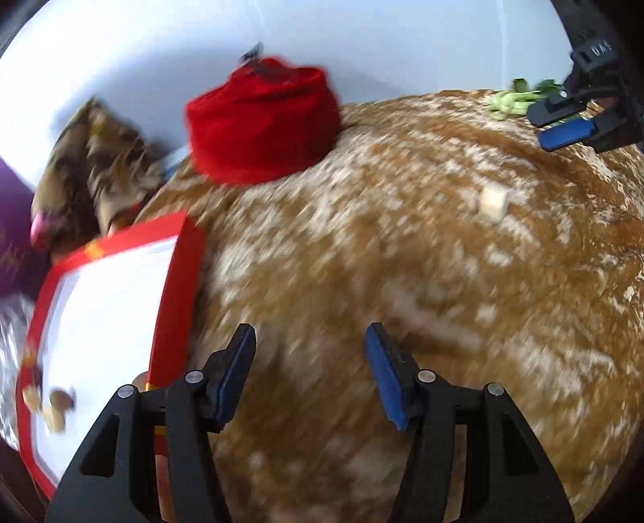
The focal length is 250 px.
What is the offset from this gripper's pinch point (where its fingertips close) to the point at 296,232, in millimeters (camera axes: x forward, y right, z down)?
(39, -10, -55)

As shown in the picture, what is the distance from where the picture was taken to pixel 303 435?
9.2cm

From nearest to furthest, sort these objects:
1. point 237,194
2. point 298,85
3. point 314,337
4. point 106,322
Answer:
point 314,337 < point 106,322 < point 298,85 < point 237,194

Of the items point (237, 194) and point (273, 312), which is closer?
point (273, 312)

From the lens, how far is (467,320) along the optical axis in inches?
4.24

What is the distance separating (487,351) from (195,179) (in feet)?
0.938

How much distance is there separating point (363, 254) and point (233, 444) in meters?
0.129

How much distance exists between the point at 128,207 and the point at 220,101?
13.9cm

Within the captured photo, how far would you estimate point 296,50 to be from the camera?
9.80 inches

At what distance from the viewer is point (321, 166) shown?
0.213 m

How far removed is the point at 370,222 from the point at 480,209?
0.284ft

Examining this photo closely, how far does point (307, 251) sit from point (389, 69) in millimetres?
321

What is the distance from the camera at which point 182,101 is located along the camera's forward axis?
0.896 feet

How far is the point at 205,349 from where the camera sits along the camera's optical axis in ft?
0.426

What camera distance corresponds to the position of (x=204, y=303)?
0.150 metres

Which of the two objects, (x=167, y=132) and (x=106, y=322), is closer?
(x=106, y=322)

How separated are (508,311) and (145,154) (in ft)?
1.336

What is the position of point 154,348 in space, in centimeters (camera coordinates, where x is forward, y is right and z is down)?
(10.2, -7.9, 4.4)

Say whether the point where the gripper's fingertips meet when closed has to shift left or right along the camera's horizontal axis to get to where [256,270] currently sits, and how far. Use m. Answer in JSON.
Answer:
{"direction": "left", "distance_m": 0.035}

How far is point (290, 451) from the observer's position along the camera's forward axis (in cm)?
8.8

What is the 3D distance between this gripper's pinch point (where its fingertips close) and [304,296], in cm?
1.8

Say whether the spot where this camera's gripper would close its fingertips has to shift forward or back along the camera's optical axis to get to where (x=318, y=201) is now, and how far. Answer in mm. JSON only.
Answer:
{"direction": "forward", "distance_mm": 52}

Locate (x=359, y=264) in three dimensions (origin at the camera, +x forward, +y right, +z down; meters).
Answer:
(0.144, 0.029, 0.001)

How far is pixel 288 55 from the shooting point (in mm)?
254

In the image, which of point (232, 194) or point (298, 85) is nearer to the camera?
point (298, 85)

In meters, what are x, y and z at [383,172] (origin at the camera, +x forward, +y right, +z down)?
(0.186, 0.059, -0.073)

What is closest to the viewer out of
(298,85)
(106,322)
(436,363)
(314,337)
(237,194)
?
(436,363)
